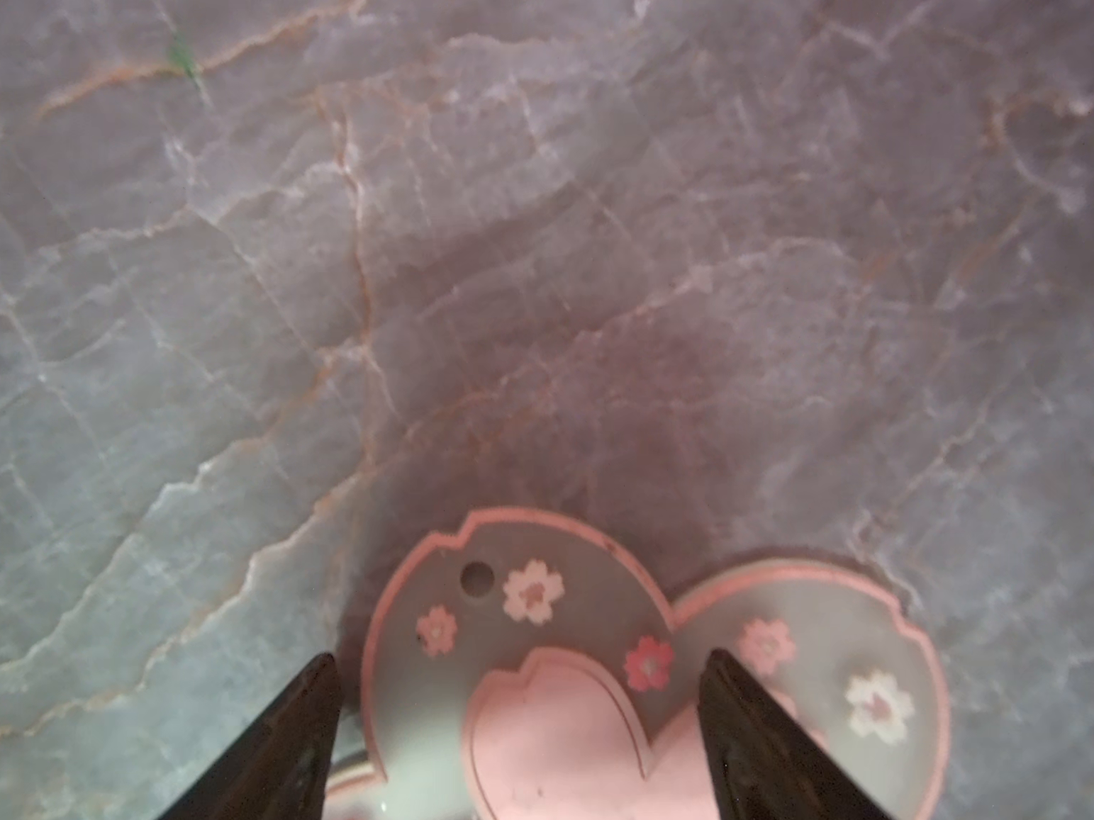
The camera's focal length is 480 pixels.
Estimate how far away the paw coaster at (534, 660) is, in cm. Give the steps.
Physical size ≈ 12.4 cm
Opposite edges: (361, 678), (943, 678)
Size in the image = 943 − 361 = 582 px
Depth = focal length × physical size / size in the image = 480 × 12.4 / 582 = 10.2 cm
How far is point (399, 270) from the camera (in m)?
0.099
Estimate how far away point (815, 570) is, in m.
0.102
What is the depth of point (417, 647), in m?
0.099
